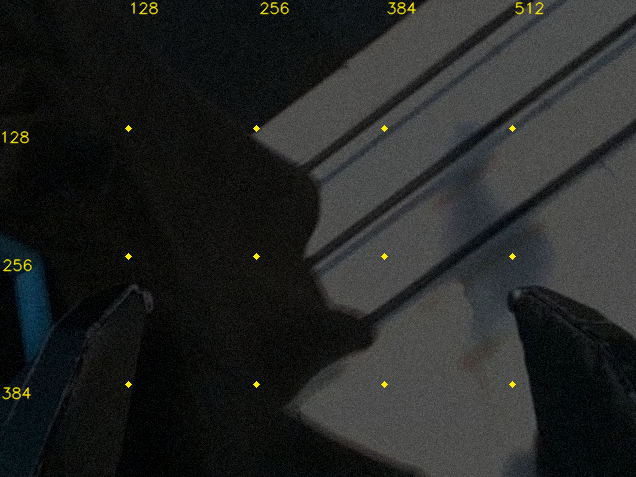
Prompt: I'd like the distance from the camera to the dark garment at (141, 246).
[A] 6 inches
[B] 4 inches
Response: A

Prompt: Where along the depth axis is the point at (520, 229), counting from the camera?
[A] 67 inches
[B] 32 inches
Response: B

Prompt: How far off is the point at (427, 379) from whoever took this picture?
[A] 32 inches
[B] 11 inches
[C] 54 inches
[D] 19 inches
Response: A

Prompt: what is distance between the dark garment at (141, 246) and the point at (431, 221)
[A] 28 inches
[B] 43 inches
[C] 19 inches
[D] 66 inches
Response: A

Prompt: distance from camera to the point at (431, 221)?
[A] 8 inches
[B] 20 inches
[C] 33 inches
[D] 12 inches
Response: C

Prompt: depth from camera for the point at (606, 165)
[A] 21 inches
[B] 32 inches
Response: B

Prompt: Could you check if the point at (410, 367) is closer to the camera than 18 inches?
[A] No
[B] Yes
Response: A

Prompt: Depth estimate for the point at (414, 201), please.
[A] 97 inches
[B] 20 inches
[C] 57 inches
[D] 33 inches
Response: D

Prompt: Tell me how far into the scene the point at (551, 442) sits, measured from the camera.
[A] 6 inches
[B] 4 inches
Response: B

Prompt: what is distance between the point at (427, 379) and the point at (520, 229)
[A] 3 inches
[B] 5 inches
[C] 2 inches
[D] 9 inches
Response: D

